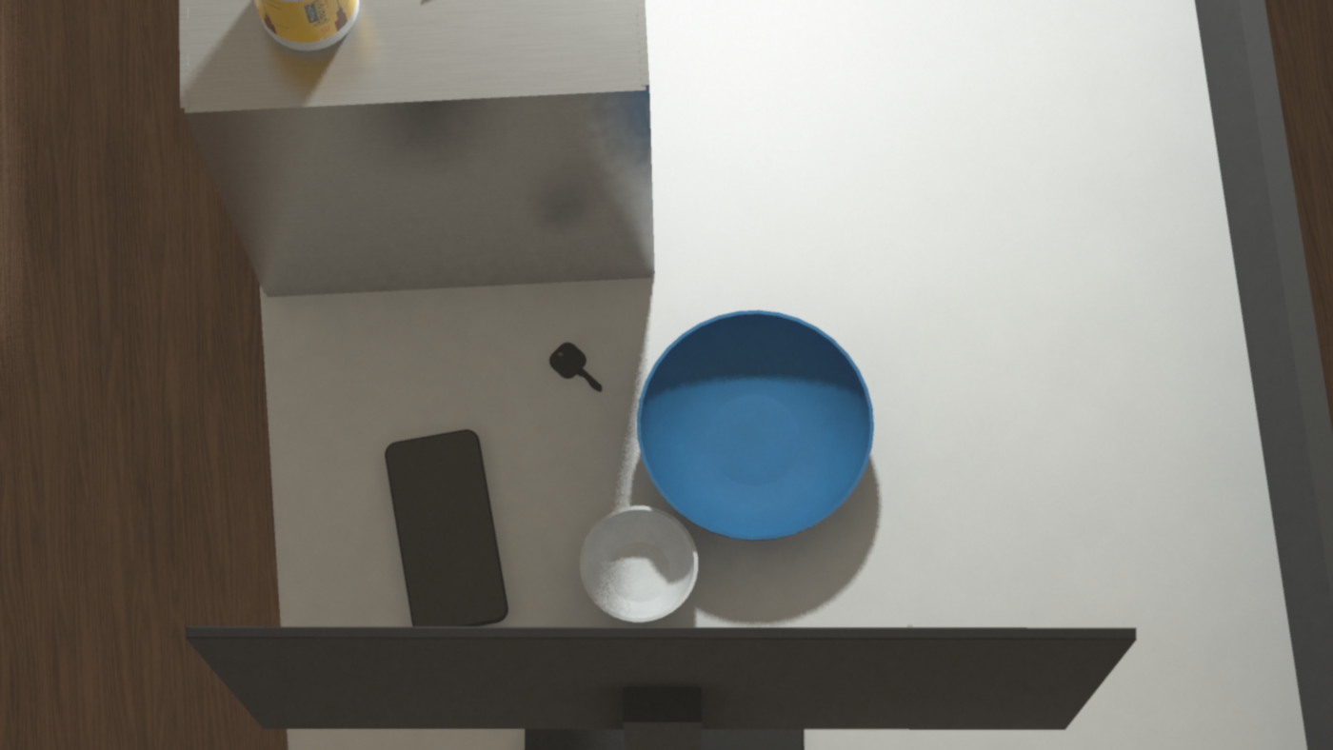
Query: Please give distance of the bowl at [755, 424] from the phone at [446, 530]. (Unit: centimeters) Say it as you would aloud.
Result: twenty-six centimetres
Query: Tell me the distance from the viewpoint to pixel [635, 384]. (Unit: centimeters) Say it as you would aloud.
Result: two hundred forty-nine centimetres
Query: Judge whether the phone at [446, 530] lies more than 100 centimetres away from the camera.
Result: yes
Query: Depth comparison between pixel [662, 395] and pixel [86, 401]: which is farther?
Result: pixel [86, 401]
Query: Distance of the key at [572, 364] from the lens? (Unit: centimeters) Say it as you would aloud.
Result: two hundred forty-nine centimetres
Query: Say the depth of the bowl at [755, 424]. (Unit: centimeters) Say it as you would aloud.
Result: two hundred forty-seven centimetres
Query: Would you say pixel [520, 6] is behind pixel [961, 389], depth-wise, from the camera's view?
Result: no
